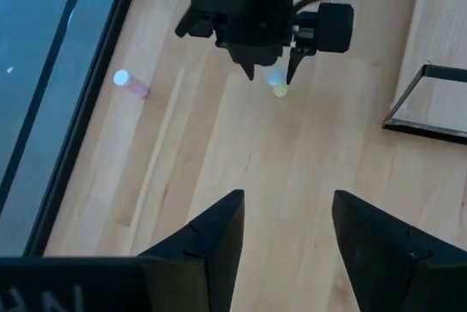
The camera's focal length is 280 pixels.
side offset from the fingertips to the pink bottle at (126,81): Left by 22.8 cm.
jaw tips to the pink bottle at (126,81) forward along the gripper's pointing direction: 35.9 cm.
Cam-frame end effector up/down to face the pink bottle at (126,81): Up.
